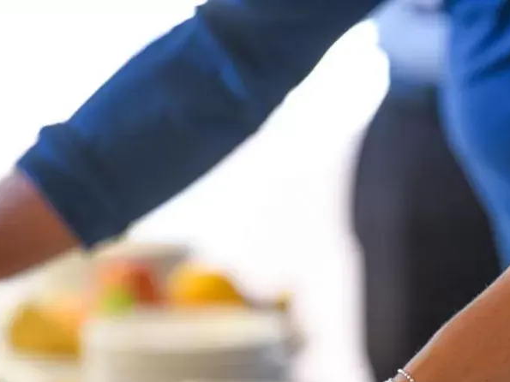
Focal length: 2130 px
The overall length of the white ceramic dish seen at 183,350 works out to 22 cm.
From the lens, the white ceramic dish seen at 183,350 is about 216 cm away.
